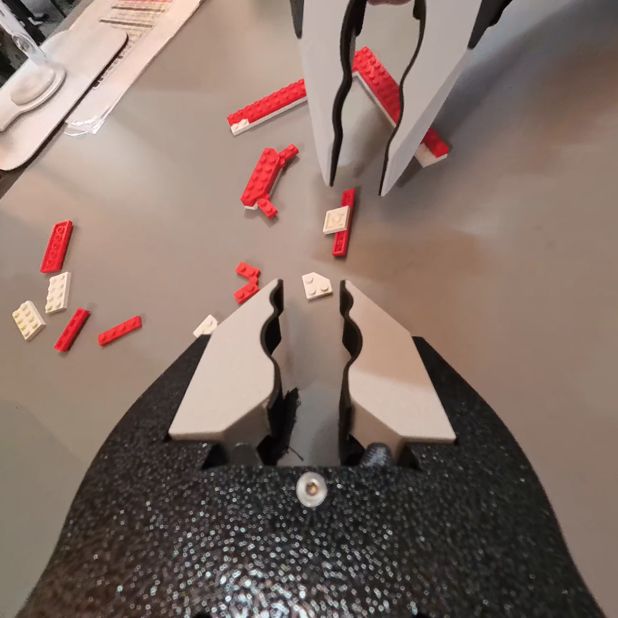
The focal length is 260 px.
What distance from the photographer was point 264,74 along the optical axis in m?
0.24

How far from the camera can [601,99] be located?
159 mm

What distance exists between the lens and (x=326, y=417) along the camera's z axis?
0.449 feet

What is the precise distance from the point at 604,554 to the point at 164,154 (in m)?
0.37

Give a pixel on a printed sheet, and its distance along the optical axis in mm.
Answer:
(134, 40), 318 mm

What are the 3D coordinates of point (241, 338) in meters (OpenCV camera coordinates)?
(-0.024, 0.010, 0.093)

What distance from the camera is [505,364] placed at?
127mm

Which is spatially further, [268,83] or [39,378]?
[268,83]

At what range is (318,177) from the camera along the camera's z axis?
0.19 meters

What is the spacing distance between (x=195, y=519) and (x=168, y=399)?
34mm

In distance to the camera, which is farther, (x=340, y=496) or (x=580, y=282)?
(x=580, y=282)

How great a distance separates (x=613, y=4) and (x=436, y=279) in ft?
0.79

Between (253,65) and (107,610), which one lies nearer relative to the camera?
(107,610)

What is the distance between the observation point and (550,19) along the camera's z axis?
0.614 feet

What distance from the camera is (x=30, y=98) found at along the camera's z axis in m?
0.31

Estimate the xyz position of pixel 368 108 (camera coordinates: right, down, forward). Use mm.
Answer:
(46, -154, 199)

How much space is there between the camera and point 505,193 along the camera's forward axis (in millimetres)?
154

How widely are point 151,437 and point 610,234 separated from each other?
0.22 metres
